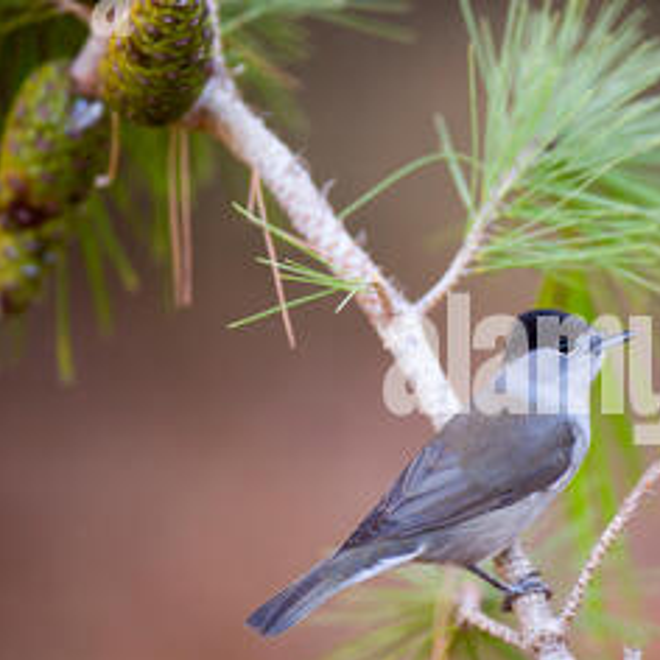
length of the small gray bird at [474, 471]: 14.9 centimetres
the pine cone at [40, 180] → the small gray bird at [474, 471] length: 16.6 centimetres
